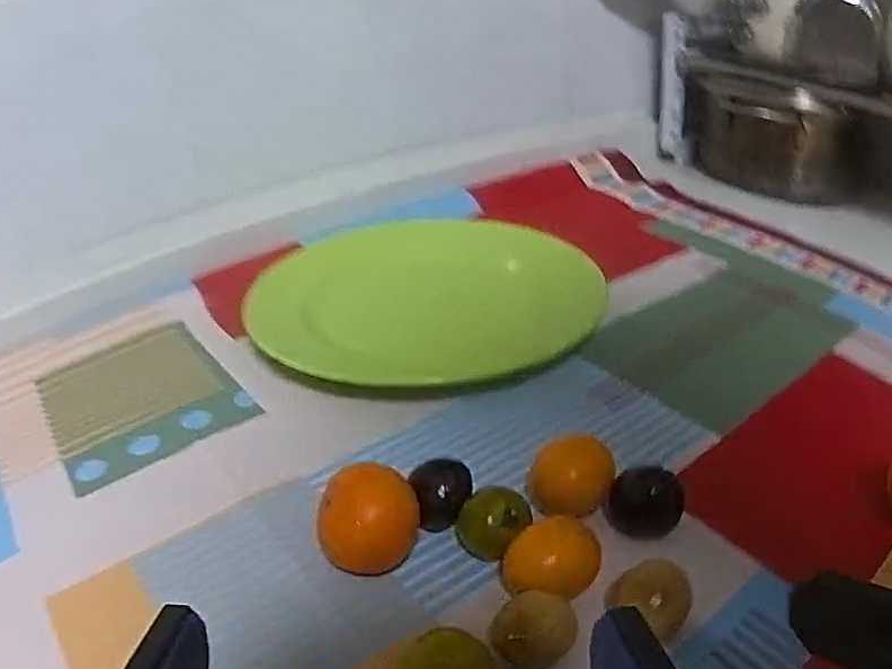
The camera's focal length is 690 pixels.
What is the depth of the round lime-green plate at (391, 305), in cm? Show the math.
Actual span ≈ 21.5 cm
Edge pixels: (244, 304), (605, 304)
Apparent span = 605 - 244 = 361 px
Depth = focal length * actual span / apparent span = 690 * 21.5 / 361 = 41.1 cm
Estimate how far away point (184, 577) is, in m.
0.267
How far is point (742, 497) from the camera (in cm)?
27.3
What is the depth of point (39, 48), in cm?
33.8
